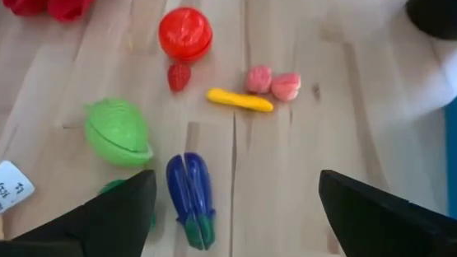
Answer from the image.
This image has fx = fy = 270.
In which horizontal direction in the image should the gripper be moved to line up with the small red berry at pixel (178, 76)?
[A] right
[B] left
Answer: B
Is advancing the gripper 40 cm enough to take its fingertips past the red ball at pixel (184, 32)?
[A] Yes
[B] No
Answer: A
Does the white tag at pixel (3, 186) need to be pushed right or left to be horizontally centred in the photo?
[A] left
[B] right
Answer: B
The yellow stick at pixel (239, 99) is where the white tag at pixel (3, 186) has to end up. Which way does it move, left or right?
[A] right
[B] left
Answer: A
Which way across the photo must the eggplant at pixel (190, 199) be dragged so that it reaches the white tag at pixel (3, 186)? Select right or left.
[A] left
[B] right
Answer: A
